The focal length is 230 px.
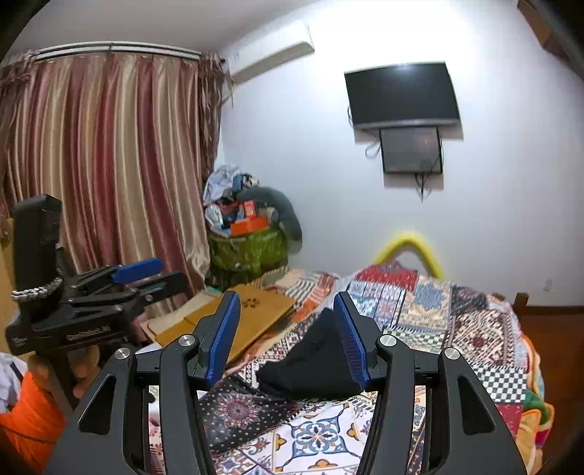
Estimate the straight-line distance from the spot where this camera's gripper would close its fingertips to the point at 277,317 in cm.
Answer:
75.0

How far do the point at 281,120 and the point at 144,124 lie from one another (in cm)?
114.6

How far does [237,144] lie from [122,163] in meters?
1.124

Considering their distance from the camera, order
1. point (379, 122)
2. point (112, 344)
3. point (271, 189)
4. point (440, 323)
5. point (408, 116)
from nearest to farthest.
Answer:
1. point (112, 344)
2. point (440, 323)
3. point (408, 116)
4. point (379, 122)
5. point (271, 189)

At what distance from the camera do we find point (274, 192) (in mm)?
1731

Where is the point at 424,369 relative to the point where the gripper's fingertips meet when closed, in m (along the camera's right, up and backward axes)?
(0.051, -0.011, 0.067)

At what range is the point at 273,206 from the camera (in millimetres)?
1755

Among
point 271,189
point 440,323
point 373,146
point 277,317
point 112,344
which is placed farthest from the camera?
point 271,189

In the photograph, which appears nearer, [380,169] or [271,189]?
[380,169]

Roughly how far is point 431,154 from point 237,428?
156.9cm

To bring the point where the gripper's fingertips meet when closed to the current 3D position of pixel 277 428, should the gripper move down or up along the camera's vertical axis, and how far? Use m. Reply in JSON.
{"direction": "down", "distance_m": 0.312}

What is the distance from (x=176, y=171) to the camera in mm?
1639

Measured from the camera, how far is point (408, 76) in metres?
0.999

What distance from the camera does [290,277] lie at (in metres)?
1.208

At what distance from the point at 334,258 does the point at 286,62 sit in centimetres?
174.5

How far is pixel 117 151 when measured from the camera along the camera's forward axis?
3.876 feet

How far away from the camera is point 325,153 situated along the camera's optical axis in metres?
1.584

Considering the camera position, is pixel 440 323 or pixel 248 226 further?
pixel 248 226

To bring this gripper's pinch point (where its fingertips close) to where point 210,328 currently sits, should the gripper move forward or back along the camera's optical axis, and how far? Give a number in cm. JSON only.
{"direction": "back", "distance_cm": 4.3}

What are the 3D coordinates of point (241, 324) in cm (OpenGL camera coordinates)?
(-16.4, -31.2, -80.6)

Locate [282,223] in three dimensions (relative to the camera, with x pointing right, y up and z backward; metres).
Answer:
(-0.018, 0.156, -1.813)

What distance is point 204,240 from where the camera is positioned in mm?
1841

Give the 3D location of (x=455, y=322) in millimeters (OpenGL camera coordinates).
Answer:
(534, -251, -524)

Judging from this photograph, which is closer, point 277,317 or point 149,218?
point 277,317

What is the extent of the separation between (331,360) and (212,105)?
2269mm

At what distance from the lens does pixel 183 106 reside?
1621mm

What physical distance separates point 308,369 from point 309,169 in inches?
59.26
